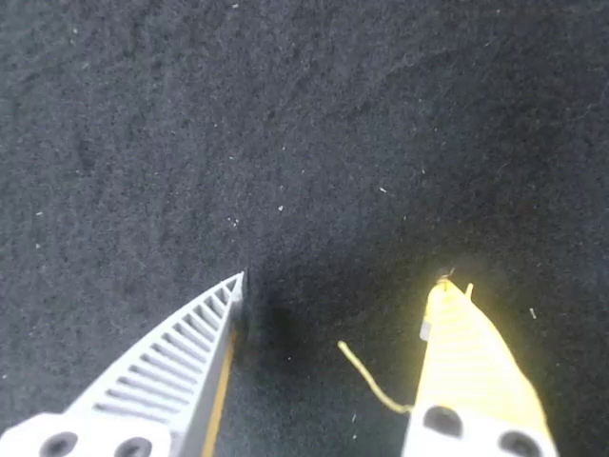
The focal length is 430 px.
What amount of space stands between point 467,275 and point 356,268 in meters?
0.03

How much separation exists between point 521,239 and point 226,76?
0.11m

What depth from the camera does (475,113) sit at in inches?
5.43

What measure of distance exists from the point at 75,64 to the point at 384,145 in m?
0.11

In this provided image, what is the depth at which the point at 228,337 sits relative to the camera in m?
0.11

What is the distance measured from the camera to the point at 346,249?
0.14m

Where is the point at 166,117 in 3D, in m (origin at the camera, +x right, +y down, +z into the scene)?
(-0.042, -0.035, 0.143)

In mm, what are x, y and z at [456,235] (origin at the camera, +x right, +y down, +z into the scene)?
(50, 4, 135)

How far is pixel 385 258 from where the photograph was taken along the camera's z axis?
0.14m

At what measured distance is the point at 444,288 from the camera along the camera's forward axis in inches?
4.98

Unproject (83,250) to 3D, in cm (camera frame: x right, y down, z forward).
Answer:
(-6.9, 0.9, 14.1)

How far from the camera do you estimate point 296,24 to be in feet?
0.47

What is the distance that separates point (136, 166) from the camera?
0.14 meters

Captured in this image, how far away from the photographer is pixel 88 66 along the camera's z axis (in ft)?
0.48

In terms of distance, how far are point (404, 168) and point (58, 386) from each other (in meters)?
0.13

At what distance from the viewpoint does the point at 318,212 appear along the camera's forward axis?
0.453 ft

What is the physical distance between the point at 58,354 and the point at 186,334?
0.197 ft

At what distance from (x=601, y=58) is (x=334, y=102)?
86mm
